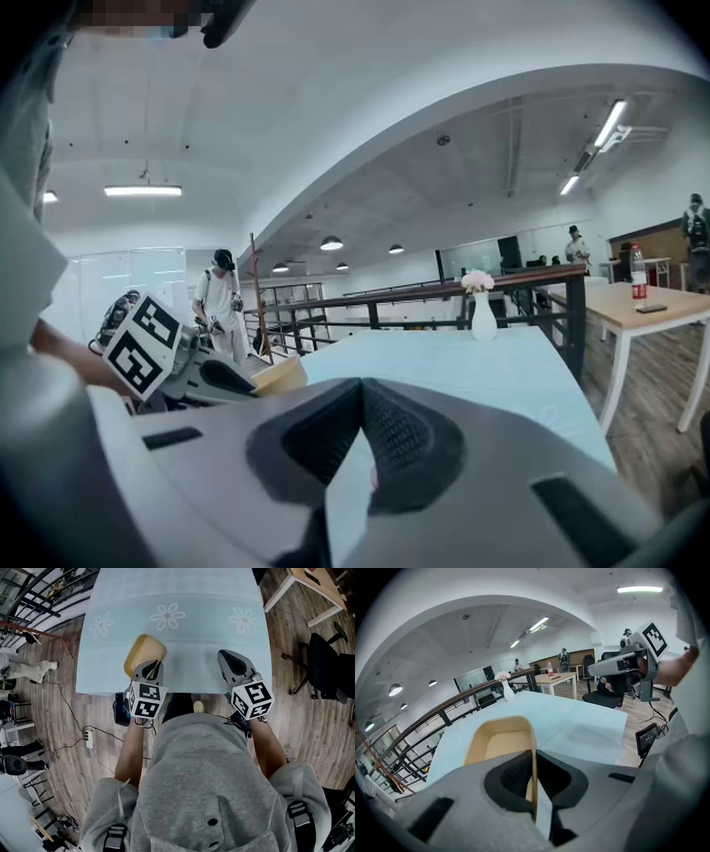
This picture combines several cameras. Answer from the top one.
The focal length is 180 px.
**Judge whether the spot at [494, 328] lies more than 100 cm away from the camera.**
no

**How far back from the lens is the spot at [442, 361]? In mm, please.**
Estimated at 551 mm.

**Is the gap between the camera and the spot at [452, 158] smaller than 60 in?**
no

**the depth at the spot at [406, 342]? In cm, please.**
Depth: 81.5 cm.

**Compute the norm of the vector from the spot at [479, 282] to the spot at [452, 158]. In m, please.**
Around 4.043 m, point to point.

